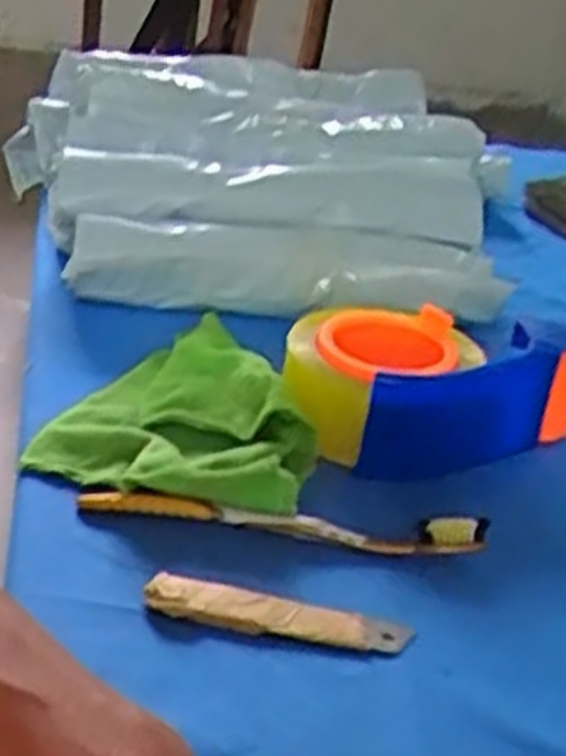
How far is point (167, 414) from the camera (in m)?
0.582
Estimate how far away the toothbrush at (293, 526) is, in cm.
51.2
